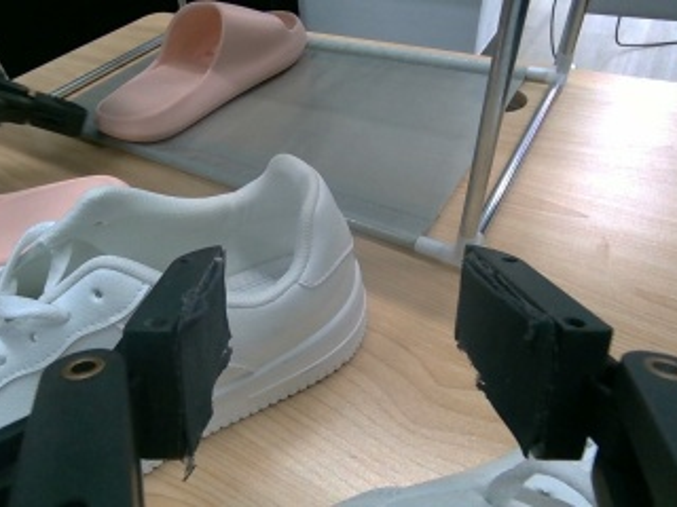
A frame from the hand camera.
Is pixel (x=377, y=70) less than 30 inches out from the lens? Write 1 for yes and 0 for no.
1
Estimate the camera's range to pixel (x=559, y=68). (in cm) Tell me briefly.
The z-distance from the camera to pixel (x=559, y=68) is 43.1 centimetres.
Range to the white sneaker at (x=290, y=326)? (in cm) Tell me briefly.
The white sneaker at (x=290, y=326) is at a depth of 19.8 centimetres.
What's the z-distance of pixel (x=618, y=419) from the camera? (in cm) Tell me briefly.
The distance between the lens and pixel (x=618, y=419) is 6.8 centimetres.
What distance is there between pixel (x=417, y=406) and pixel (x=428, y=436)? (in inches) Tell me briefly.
The estimated distance from pixel (x=428, y=436) to pixel (x=417, y=406) is 0.6 inches.
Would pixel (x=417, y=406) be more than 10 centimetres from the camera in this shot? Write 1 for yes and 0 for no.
1
